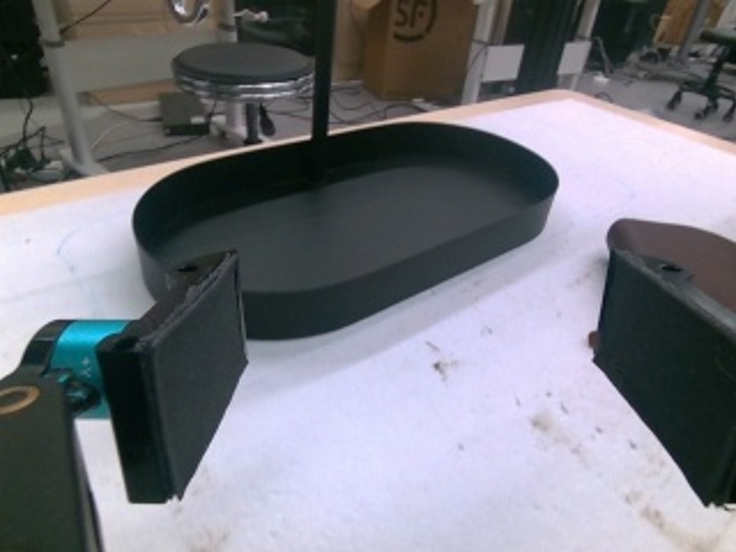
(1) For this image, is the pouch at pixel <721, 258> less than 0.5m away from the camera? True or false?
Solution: True.
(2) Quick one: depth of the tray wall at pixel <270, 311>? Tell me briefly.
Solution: Estimated at 0.23m.
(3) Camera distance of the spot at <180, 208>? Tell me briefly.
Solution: Roughly 0.32m.
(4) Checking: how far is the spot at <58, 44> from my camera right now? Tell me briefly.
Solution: About 1.43m from the camera.
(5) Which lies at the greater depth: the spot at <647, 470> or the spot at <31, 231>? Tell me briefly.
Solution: I'd go with the spot at <31, 231>.
